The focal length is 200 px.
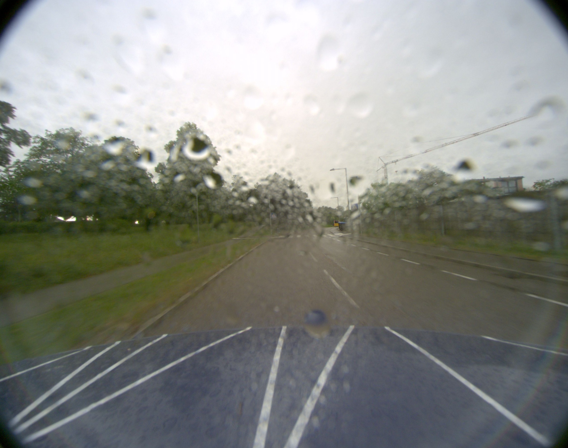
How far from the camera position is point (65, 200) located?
16.5m

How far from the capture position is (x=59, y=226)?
21.2 meters

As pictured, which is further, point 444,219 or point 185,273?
point 444,219

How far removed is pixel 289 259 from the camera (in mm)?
9698

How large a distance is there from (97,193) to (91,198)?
31.7 inches

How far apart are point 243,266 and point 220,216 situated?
40.6 m

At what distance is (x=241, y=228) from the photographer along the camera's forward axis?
35667 mm

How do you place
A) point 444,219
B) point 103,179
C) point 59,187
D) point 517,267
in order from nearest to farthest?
point 517,267 < point 444,219 < point 59,187 < point 103,179

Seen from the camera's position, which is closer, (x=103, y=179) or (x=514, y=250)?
(x=514, y=250)

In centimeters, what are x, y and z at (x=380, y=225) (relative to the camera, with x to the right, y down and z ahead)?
(960, -4, 2014)

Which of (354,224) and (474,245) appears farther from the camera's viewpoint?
(354,224)

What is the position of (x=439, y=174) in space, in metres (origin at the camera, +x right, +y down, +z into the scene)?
(11.53, -3.89, 14.90)

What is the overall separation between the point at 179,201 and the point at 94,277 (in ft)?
72.7

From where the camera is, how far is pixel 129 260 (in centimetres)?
865

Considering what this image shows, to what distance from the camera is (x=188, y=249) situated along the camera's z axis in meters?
13.4

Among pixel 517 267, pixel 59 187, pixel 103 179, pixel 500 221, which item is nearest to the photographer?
pixel 517 267

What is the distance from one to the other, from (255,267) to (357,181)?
55.4ft

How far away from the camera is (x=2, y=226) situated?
66.0 feet

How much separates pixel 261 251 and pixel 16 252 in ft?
33.2

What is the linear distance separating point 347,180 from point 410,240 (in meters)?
13.0

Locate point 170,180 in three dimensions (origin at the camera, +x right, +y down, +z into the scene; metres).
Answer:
(-14.94, -5.98, 26.07)

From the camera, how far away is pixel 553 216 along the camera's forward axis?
713 cm

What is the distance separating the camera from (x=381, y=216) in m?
19.9
